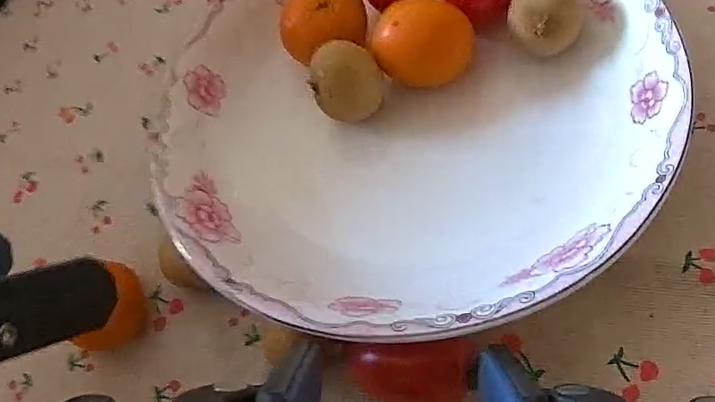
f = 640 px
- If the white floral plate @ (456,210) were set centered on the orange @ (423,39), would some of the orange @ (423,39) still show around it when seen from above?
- no
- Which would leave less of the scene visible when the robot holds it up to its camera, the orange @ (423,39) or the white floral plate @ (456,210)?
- the white floral plate
